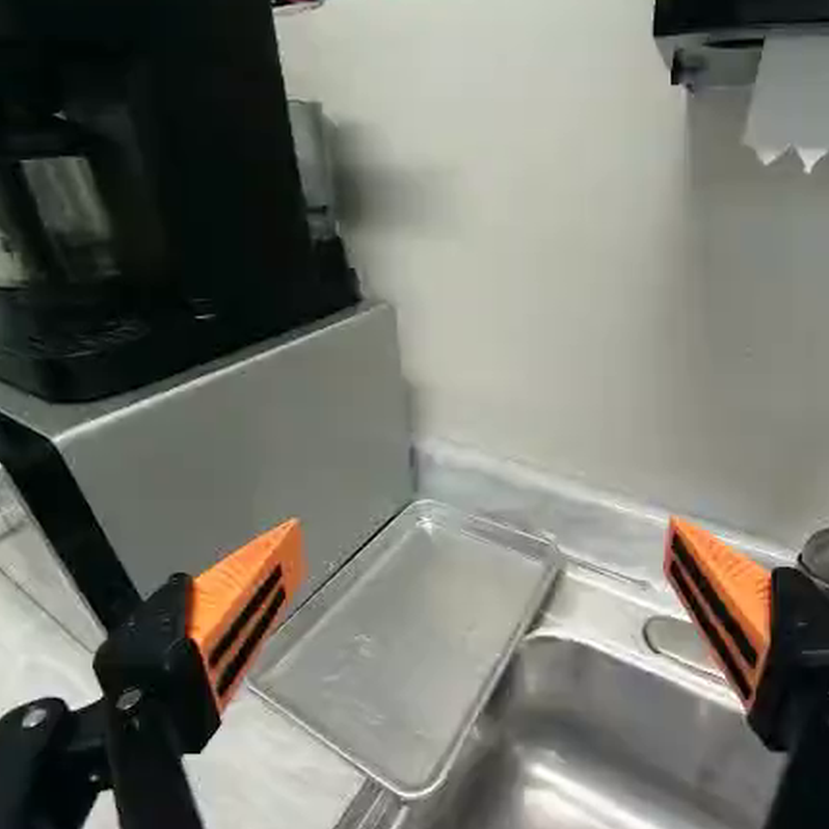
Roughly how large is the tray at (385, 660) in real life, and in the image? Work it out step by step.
Physical size ≈ 31.3 cm
Edges: (334, 749), (468, 517)
Apparent size = √((468 - 334)² + (749 - 517)²) = 268 px
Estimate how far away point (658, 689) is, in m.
0.479
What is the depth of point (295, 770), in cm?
40.5
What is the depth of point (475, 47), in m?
0.434
